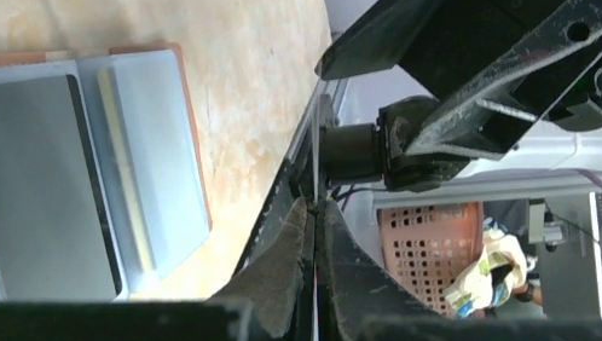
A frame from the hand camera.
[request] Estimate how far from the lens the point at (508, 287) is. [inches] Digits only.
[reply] 37.8
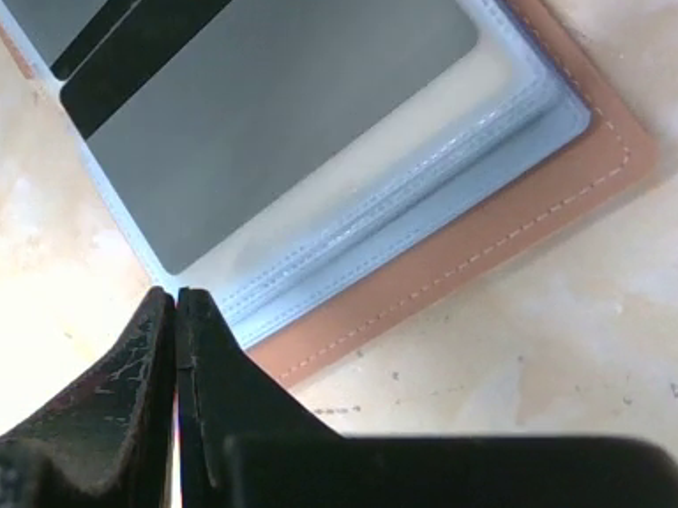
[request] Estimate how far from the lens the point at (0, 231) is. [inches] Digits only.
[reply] 8.3
